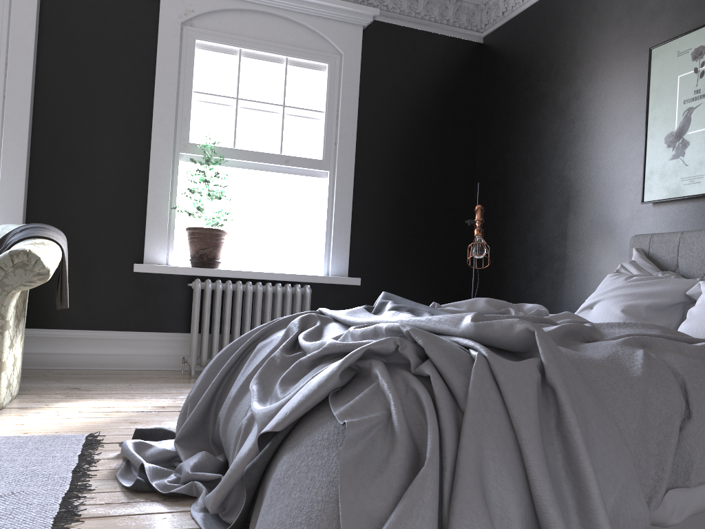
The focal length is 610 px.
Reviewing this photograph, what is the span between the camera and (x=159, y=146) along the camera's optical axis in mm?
5219

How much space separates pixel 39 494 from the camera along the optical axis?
2244mm

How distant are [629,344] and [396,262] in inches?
155

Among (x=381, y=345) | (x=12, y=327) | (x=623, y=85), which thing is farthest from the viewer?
(x=623, y=85)

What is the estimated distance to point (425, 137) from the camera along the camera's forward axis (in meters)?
6.21

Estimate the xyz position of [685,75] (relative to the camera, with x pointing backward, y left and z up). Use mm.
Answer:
(-3917, -2136, 1291)

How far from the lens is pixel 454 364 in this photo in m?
1.71

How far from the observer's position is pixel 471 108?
21.0 feet

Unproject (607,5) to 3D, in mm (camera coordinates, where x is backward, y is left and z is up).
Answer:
(-4697, -1963, 2083)

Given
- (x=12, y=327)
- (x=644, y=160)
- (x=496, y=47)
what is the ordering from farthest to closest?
1. (x=496, y=47)
2. (x=644, y=160)
3. (x=12, y=327)

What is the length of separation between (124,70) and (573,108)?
3.80 meters

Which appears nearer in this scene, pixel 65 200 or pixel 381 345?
pixel 381 345

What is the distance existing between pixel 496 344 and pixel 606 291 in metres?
2.01

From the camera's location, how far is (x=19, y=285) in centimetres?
350

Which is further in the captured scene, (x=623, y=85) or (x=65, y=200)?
(x=65, y=200)

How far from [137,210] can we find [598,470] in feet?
15.0

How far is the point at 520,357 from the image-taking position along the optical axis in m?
1.84

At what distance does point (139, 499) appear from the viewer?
2.27m

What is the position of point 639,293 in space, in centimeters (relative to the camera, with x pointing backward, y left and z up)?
(-337, -158, -9)

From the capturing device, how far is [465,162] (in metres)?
6.37

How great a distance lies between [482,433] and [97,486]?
1629mm

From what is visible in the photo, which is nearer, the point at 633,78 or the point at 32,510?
the point at 32,510

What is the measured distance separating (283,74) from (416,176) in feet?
5.35
